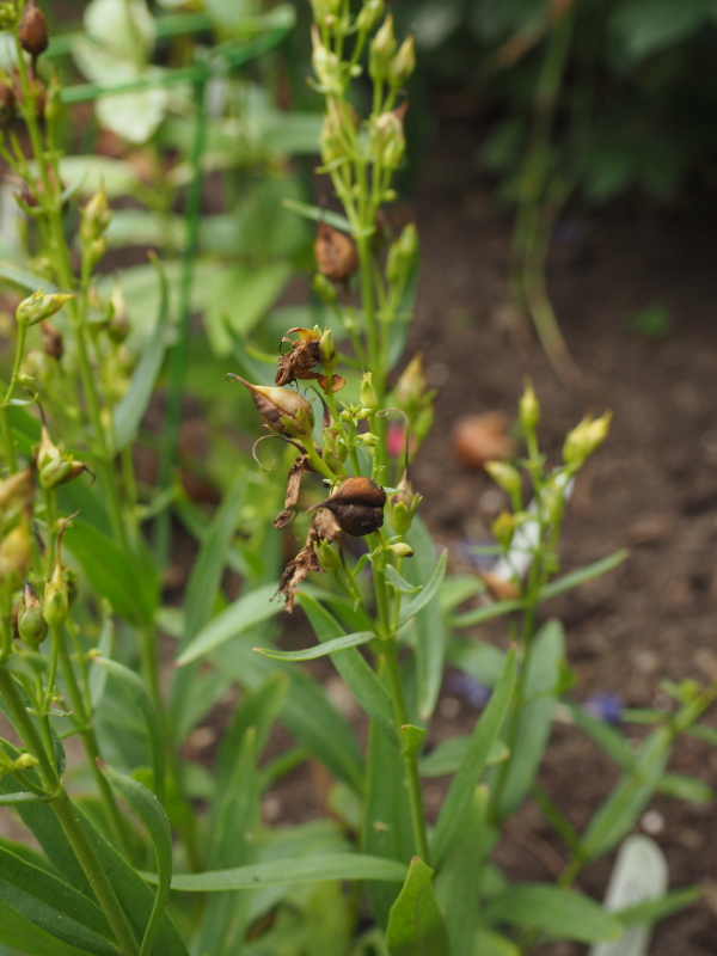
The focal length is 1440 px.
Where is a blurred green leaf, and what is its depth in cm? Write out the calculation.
Pixel: (555, 913)
Edges: (492, 900), (623, 927)
Size in the image = sqrt((623 - 492)**2 + (927 - 900)**2) = 134 px
Real size ~ 2.7 cm
Depth = focal length * real size / size in the image = 1440 * 2.7 / 134 = 29.0 cm
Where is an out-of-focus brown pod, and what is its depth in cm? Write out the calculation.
Pixel: (335, 253)
Edges: (323, 222), (345, 281)
Size in the image = sqrt((345 - 323)**2 + (281 - 222)**2) = 63 px
Real size ~ 1.1 cm
Depth = focal length * real size / size in the image = 1440 * 1.1 / 63 = 25.1 cm
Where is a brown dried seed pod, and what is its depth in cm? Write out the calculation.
Pixel: (356, 506)
Edges: (310, 508), (382, 508)
Size in the image = 382 - 310 = 72 px
Real size ~ 1.0 cm
Depth = focal length * real size / size in the image = 1440 * 1.0 / 72 = 20.0 cm
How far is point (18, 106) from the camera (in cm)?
25.5
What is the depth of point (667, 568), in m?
0.44
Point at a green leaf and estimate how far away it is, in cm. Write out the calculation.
Pixel: (203, 610)
Edges: (175, 739), (241, 471)
Size in the image = sqrt((241 - 175)**2 + (739 - 471)**2) = 276 px
Real size ~ 5.7 cm
Depth = focal length * real size / size in the image = 1440 * 5.7 / 276 = 29.7 cm
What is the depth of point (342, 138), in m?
0.25
